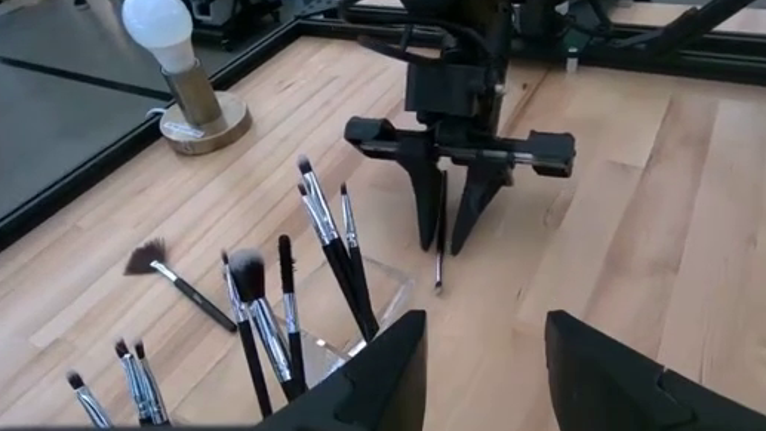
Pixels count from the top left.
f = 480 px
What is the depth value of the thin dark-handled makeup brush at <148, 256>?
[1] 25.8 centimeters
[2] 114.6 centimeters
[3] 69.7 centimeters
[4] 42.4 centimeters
[4] 42.4 centimeters
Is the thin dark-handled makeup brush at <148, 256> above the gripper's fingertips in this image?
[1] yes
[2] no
[1] yes
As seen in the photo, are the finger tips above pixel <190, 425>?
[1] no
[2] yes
[2] yes
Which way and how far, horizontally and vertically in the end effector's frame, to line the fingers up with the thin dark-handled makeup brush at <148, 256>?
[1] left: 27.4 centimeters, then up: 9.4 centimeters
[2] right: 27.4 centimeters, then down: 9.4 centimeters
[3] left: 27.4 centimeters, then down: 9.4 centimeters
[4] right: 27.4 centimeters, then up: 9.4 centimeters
[3] left: 27.4 centimeters, then down: 9.4 centimeters
